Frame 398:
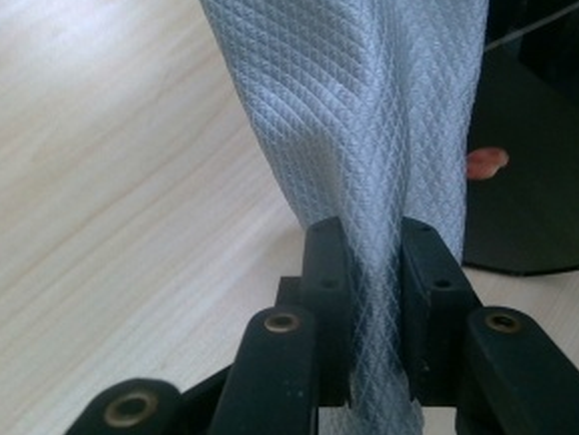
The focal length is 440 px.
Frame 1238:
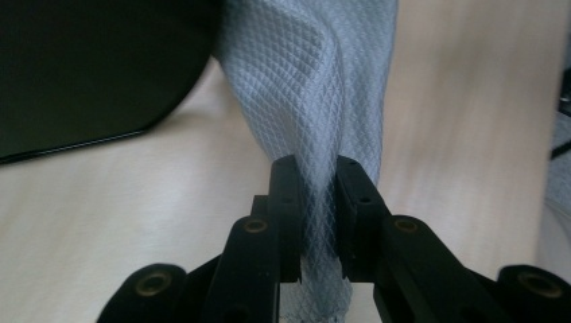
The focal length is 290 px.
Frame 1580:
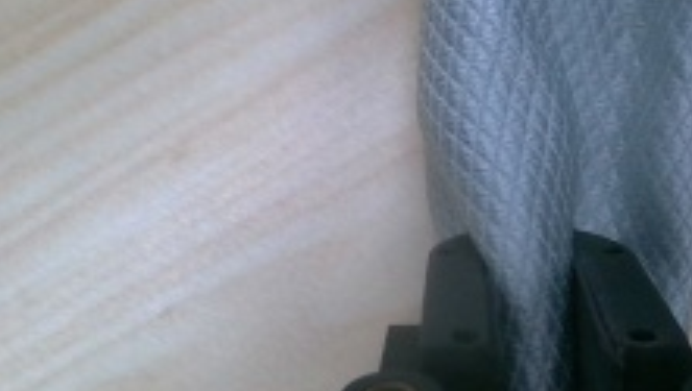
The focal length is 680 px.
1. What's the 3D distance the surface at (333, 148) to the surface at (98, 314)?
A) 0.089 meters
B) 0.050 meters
B
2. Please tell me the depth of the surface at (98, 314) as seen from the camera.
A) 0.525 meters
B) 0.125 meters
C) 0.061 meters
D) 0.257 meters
B
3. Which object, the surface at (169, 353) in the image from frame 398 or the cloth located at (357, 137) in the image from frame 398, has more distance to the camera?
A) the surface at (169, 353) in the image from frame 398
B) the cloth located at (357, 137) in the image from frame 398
A
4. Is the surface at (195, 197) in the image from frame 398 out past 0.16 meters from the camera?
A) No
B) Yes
B
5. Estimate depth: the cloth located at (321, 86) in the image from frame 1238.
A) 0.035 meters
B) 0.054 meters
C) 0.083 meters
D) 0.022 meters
C
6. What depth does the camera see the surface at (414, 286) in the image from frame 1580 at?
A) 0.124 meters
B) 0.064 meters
A
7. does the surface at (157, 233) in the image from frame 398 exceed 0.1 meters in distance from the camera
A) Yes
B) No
A
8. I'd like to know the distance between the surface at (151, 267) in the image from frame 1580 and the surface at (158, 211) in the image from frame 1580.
0.010 meters
